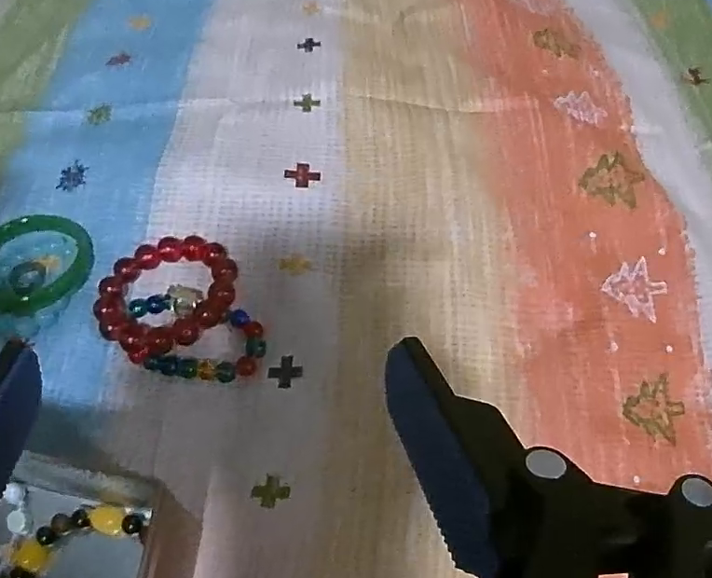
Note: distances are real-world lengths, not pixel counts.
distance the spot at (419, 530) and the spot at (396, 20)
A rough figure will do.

35 centimeters

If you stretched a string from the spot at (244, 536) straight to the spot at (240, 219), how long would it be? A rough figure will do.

17 centimeters

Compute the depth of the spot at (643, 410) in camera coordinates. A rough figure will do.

26 centimeters

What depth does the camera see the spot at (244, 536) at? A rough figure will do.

22 centimeters

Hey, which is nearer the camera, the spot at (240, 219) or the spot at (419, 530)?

The spot at (419, 530)

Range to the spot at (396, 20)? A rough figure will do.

40 centimeters

